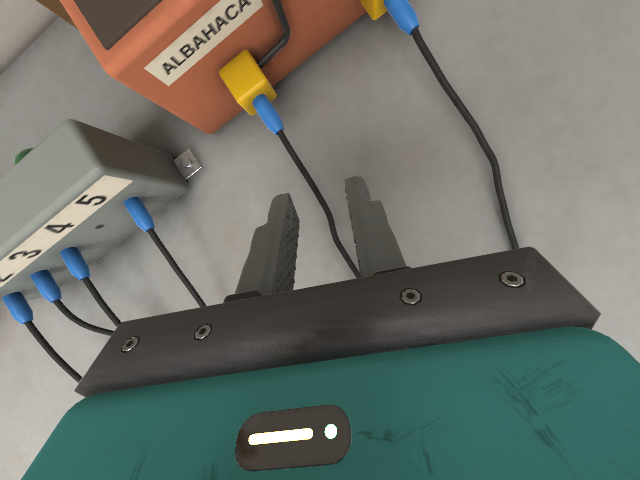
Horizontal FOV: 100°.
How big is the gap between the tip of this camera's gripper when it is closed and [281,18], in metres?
0.137

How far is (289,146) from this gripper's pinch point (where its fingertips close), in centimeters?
8.1

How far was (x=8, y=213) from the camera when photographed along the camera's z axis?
19.1 cm

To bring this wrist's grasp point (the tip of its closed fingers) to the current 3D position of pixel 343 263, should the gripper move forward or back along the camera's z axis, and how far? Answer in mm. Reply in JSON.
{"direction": "forward", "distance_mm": 108}

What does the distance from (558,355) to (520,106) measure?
265 millimetres

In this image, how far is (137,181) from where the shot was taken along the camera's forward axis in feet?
0.698

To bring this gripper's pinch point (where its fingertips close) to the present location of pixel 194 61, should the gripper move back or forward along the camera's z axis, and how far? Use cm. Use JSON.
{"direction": "forward", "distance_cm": 3.1}

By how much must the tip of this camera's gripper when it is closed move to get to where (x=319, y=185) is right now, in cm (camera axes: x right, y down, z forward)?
(-0.1, -3.1, 10.7)

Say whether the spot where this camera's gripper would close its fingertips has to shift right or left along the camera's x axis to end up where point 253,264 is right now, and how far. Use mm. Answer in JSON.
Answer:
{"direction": "left", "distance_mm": 26}

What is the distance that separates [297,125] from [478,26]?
17.6 centimetres

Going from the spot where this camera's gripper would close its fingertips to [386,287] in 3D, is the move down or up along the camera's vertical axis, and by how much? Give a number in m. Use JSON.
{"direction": "down", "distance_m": 0.033}

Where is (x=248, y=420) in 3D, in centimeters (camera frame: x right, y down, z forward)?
(-1.2, 3.1, 4.6)

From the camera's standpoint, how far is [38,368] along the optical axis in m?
0.319

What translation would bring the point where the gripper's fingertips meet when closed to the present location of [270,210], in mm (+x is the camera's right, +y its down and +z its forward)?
(-26, 7, -16)

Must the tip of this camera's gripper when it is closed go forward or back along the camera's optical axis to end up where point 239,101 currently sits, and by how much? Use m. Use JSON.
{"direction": "forward", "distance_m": 0.049}

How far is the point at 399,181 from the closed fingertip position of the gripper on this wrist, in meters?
0.125

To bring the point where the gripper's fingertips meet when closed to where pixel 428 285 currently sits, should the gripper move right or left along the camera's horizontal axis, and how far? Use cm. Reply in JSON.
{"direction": "right", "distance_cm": 2.4}

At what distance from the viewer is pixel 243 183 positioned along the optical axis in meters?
0.269

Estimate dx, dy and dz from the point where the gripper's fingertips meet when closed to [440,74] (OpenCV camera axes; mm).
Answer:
(87, -98, 42)
